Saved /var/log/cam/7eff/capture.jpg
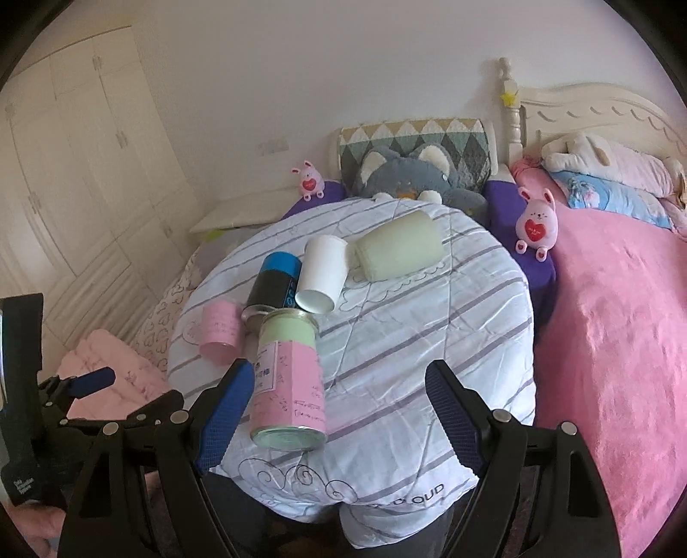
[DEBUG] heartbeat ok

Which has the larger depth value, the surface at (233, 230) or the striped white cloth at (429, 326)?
the surface at (233, 230)
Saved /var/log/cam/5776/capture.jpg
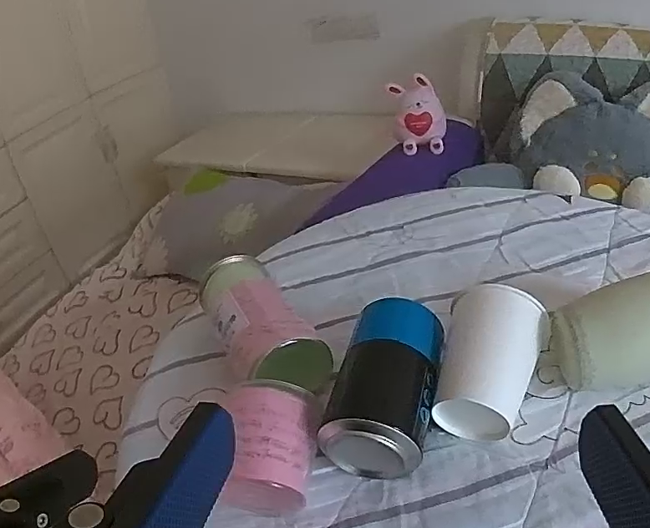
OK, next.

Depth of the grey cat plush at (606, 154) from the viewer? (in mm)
853 mm
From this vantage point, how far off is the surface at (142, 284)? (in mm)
1407 mm
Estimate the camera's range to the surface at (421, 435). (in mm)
287 mm
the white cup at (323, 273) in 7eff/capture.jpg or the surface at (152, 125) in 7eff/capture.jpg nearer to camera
the white cup at (323, 273) in 7eff/capture.jpg
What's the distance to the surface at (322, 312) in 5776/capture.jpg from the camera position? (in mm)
455 mm
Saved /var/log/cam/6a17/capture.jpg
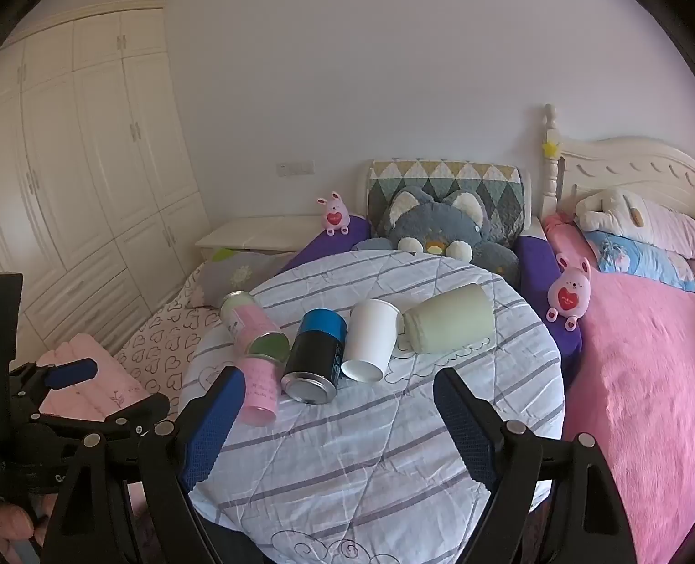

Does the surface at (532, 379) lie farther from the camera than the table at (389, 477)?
yes
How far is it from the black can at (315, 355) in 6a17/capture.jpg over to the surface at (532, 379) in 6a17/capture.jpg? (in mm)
274 mm
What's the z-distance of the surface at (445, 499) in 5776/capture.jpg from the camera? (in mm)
283 mm
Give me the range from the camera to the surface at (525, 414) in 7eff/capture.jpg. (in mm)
226 mm
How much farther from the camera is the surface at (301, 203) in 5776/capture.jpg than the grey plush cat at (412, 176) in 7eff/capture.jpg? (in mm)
331 mm
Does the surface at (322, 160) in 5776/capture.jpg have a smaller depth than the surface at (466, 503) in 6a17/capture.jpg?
no
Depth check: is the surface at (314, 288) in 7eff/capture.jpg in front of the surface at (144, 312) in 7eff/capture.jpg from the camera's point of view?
yes
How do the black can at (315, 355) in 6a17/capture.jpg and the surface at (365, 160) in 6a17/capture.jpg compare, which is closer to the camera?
the black can at (315, 355) in 6a17/capture.jpg
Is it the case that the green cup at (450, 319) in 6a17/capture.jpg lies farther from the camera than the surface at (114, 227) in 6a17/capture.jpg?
no
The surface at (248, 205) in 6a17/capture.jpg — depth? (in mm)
1793 mm
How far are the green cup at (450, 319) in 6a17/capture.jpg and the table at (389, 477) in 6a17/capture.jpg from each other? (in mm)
197 mm
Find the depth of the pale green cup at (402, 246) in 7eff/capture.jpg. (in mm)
324 mm
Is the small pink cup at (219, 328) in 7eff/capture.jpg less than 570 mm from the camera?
yes
